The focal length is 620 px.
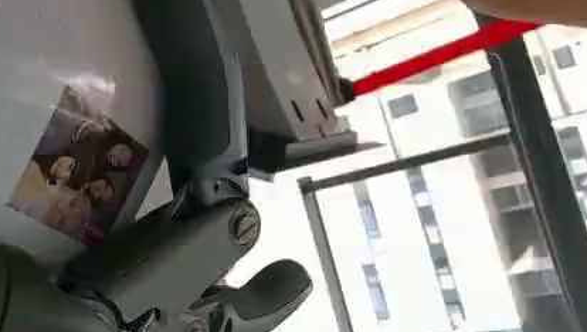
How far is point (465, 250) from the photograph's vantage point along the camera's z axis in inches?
150.94

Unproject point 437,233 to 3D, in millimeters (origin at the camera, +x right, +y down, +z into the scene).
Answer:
(844, 396, 3901)

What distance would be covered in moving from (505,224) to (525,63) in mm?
928

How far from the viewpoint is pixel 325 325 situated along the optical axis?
156.62 inches

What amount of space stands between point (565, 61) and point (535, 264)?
1.121m

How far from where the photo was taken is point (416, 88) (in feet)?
12.813

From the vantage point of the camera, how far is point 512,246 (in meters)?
3.699

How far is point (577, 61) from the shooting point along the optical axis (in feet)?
10.973

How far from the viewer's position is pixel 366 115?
160.36 inches

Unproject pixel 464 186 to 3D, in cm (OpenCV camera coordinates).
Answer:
(98.0, 11.0, 379.3)

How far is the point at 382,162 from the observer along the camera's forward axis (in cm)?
403.3

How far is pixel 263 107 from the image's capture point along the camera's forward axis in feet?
4.040

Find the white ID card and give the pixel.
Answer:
(31, 40)
